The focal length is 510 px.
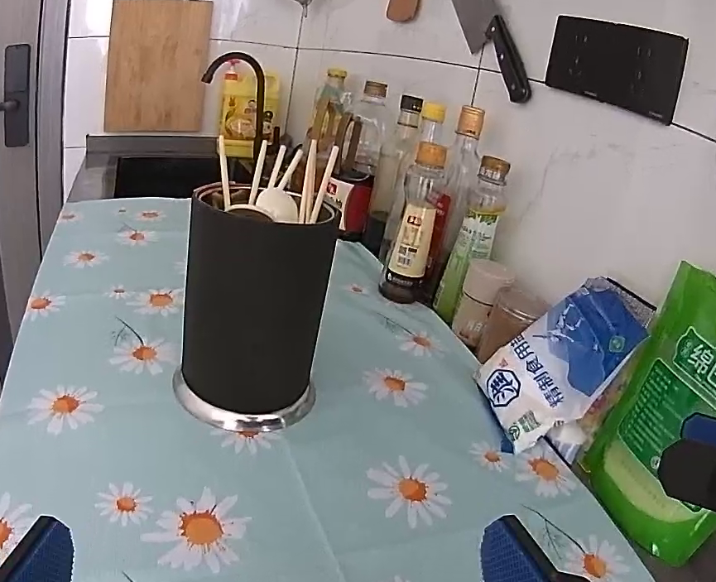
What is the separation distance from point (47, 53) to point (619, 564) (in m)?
1.463

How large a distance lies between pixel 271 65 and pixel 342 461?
3.945ft

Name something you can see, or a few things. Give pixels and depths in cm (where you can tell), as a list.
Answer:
- blue salt bag [560,366]: 45.0 cm
- white spoon [279,204]
- cleaver [486,18]: 59.7 cm
- black utensil holder [254,312]: 34.3 cm
- daisy tablecloth [279,556]: 27.7 cm
- green sugar bag [709,407]

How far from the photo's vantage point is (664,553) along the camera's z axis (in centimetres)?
32.9

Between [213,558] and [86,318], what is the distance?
31.3 centimetres

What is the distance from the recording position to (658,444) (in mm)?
352

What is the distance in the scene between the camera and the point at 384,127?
763 millimetres

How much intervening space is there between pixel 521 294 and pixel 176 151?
1.007 meters

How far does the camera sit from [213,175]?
1.270m

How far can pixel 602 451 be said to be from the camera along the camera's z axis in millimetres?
410

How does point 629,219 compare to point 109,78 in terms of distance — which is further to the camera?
point 109,78

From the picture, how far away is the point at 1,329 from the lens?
129.0 centimetres

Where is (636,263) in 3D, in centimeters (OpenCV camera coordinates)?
(26.8, -3.6, 44.1)

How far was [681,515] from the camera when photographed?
1.058 feet

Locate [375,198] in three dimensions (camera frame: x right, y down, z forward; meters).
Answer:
(0.028, -0.140, 0.766)

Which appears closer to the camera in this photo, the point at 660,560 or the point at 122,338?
the point at 660,560

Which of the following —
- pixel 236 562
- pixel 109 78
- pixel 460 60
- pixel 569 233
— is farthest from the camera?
pixel 109 78

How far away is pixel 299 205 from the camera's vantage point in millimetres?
406
